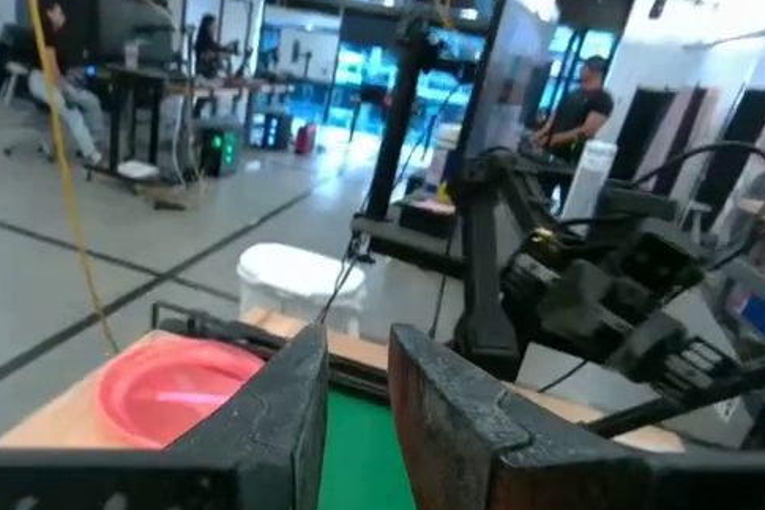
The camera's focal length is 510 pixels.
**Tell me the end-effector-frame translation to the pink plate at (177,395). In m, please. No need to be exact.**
left by 0.13, down by 0.21, forward by 0.29

